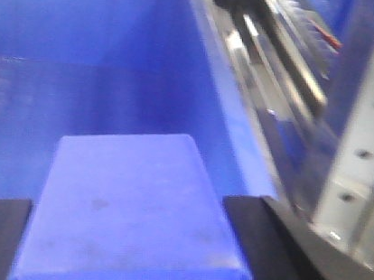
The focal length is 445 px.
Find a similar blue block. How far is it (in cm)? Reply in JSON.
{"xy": [127, 212], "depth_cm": 8.8}
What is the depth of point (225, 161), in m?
0.360
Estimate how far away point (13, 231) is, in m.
0.092
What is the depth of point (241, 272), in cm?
7.5
